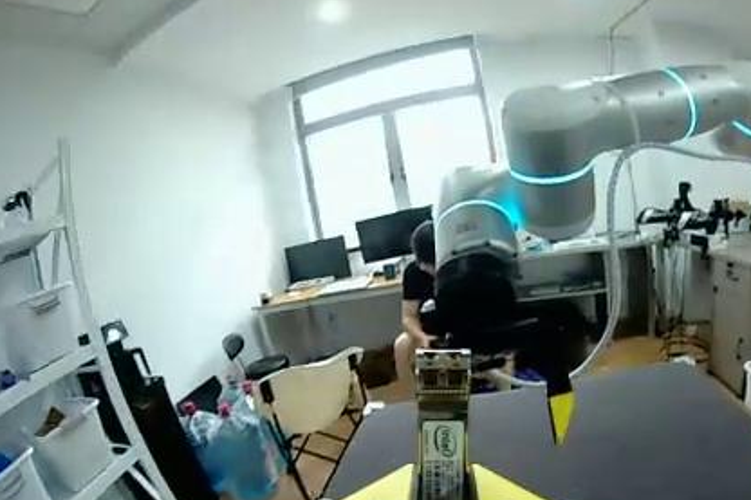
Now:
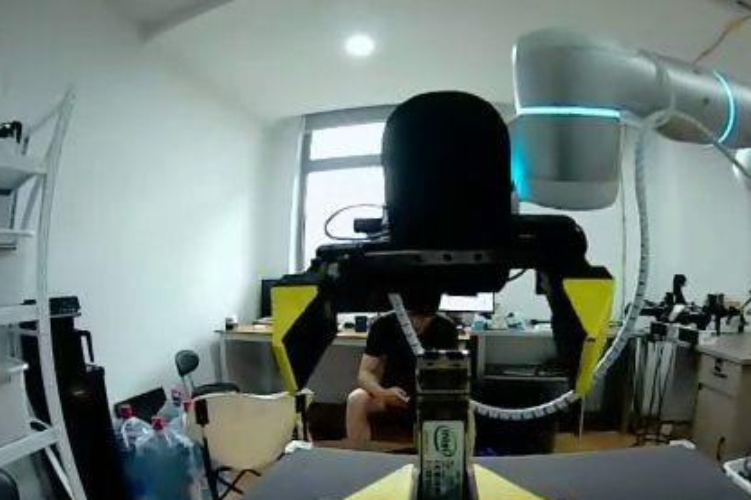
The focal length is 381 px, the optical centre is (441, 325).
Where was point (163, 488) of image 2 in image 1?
[239, 468]
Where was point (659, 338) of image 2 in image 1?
[673, 243]
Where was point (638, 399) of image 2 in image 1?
[661, 303]
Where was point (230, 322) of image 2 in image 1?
[264, 296]
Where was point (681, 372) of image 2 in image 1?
[697, 275]
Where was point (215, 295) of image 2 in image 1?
[246, 275]
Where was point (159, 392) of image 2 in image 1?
[214, 381]
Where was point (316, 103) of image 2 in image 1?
[299, 71]
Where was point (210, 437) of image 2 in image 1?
[278, 412]
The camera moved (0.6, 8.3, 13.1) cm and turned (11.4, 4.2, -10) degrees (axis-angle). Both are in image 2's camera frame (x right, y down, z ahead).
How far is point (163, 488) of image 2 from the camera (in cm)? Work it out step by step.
In image 1: (239, 468)
Lens distortion: too large to triangulate
Estimated depth ≈ 121.0 cm
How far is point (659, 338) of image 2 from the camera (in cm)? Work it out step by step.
In image 1: (673, 243)
Lens distortion: too large to triangulate
Estimated depth ≈ 213.1 cm
